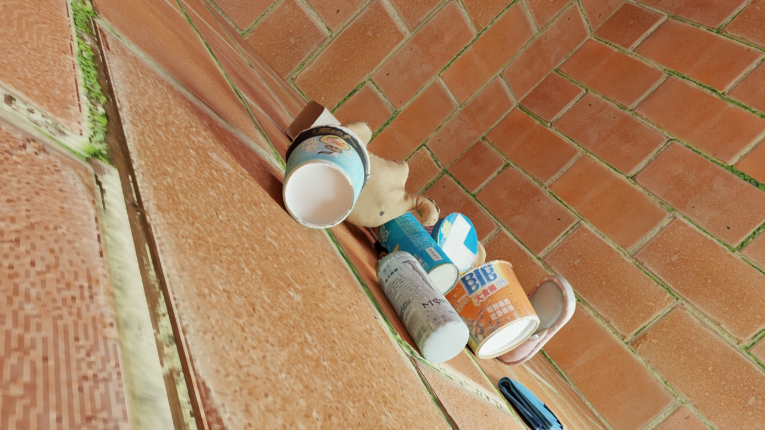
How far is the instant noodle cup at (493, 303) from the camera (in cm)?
93.6
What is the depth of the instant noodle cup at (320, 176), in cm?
63.9
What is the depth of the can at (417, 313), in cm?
64.8
